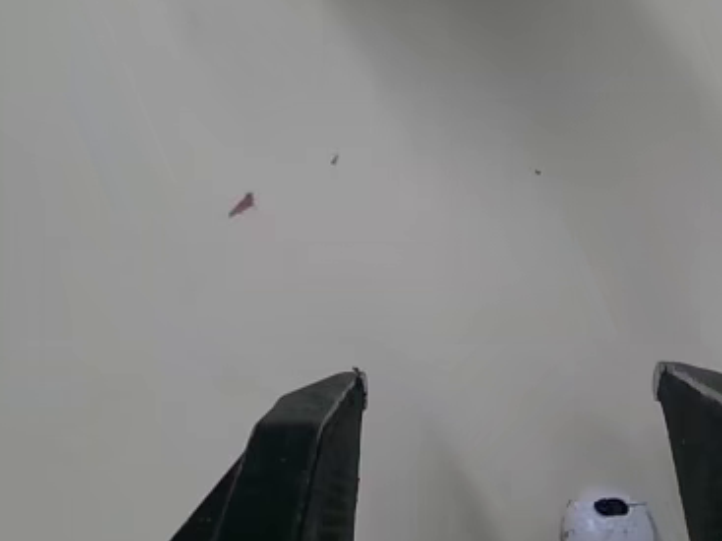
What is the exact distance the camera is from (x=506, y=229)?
16.0cm

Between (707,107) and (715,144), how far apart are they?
0.010 metres

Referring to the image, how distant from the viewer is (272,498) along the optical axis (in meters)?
0.070

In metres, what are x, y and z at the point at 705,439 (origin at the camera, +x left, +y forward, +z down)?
(-0.039, 0.082, 0.019)

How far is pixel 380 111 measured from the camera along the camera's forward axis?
6.75 inches

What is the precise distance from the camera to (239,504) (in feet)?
0.229

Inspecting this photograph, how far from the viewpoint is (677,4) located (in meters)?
0.184

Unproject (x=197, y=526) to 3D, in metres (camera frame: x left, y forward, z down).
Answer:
(0.014, 0.069, 0.023)

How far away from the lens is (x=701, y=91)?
6.87 inches

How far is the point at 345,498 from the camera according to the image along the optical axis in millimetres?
86

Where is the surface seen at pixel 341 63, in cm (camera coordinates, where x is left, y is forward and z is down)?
(0.4, 17.6, -4.6)

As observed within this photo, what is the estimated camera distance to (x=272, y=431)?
0.256 feet

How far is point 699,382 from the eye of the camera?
0.086 meters
